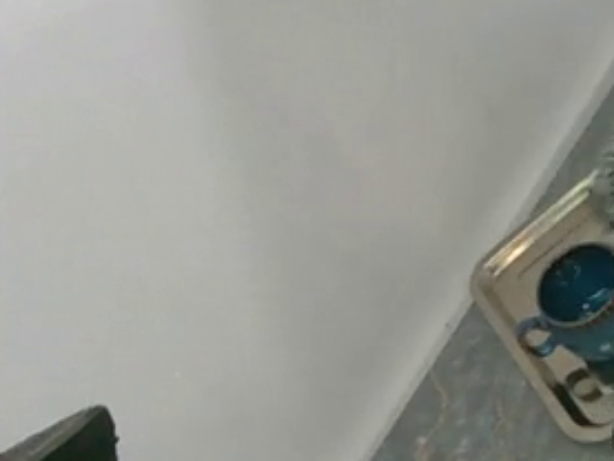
camera-to-point [320, 1] distance:
0.740 m.
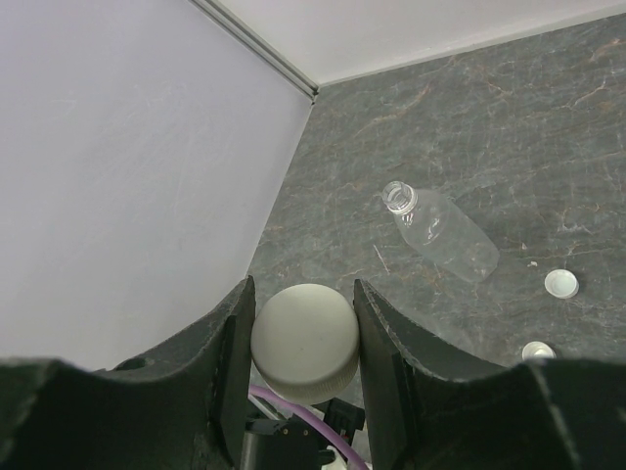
camera-to-point [532, 122] distance:
0.527 m.
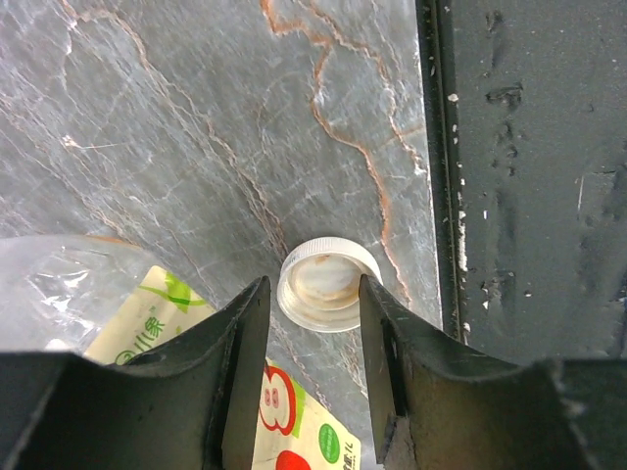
camera-to-point [333, 449] distance:
0.177 m.
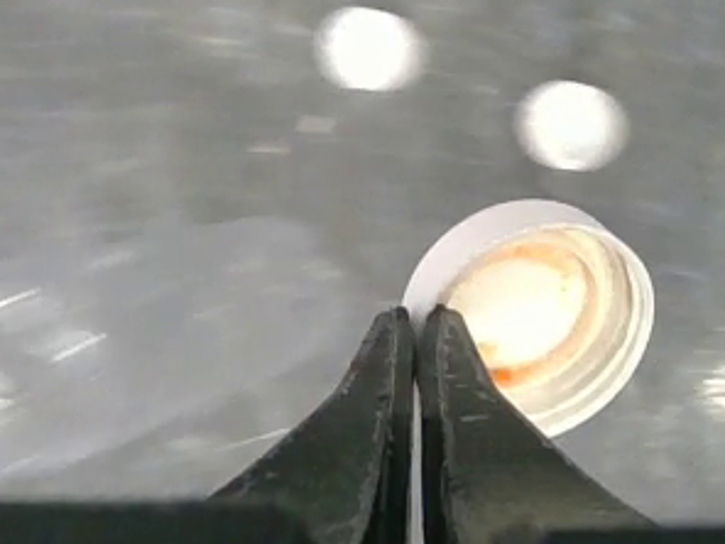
camera-to-point [442, 104] distance:
0.369 m.
